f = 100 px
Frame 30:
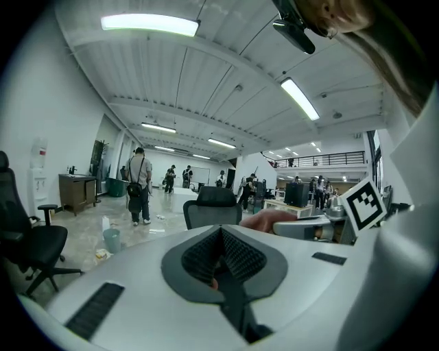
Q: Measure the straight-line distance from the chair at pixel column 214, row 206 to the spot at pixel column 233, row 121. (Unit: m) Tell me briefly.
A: Best guess: 2.85 metres.
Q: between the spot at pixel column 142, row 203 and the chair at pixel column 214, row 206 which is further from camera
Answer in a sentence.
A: I'd go with the spot at pixel column 142, row 203.
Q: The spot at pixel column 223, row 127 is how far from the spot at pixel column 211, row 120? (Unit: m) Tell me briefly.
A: Somewhere around 0.44 metres.
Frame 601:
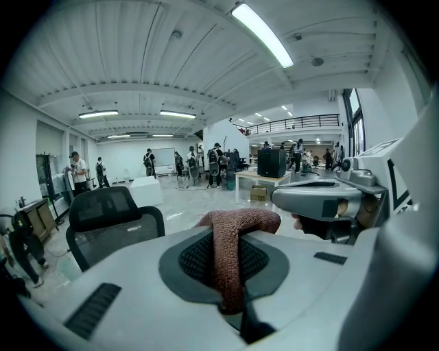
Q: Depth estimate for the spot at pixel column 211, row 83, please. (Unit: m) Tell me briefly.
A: Roughly 2.05 metres from the viewpoint.
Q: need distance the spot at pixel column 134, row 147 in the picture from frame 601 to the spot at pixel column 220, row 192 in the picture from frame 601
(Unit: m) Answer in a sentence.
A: That's roughly 5.05 metres.
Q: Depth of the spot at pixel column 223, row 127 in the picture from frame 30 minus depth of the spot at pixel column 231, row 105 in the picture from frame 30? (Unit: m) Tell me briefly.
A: Approximately 0.86 metres.
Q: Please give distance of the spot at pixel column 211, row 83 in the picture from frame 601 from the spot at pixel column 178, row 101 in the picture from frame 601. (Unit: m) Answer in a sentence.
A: That's roughly 1.29 metres.
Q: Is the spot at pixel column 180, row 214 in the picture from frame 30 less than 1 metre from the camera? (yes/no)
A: no
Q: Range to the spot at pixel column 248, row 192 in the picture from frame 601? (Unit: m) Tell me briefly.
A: Around 3.18 metres.
